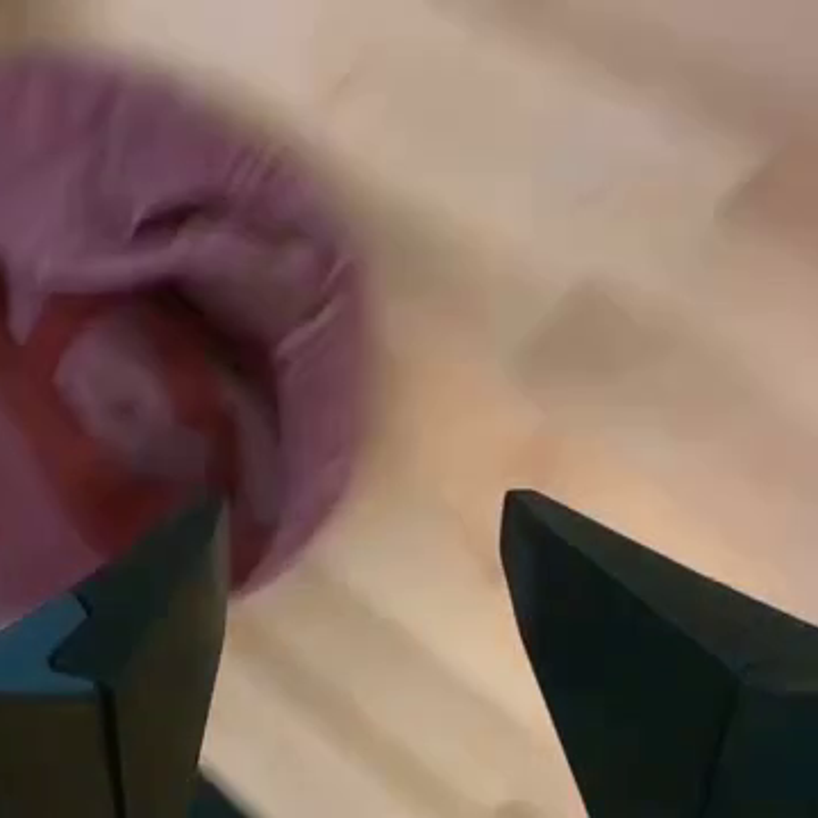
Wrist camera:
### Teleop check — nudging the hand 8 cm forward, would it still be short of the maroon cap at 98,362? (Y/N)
Y

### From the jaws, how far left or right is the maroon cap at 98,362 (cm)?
Left by 8.3 cm

